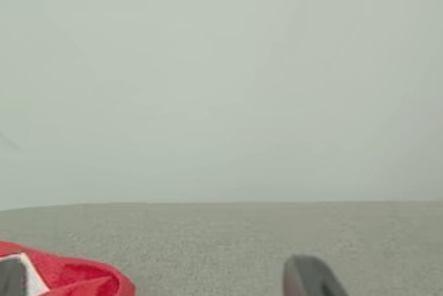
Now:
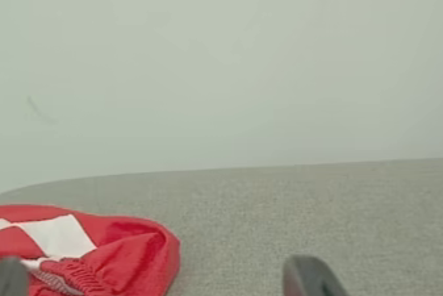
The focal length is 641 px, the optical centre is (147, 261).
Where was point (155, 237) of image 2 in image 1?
[109, 281]
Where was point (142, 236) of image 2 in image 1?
[95, 280]
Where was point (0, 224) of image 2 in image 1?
out of view
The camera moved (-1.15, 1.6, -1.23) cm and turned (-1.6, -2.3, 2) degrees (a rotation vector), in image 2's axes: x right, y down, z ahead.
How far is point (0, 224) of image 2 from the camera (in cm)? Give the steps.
In image 1: out of view, so can't triangulate
Estimated depth ≈ 40.1 cm
